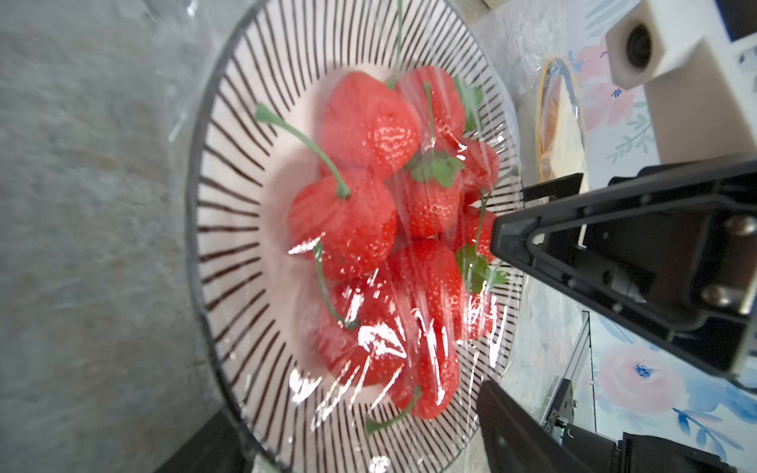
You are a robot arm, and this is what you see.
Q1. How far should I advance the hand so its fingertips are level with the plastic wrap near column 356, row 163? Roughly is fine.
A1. ~4cm

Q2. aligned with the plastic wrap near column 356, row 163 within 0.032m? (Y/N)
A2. N

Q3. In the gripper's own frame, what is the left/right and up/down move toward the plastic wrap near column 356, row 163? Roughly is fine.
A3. 1cm left; 7cm up

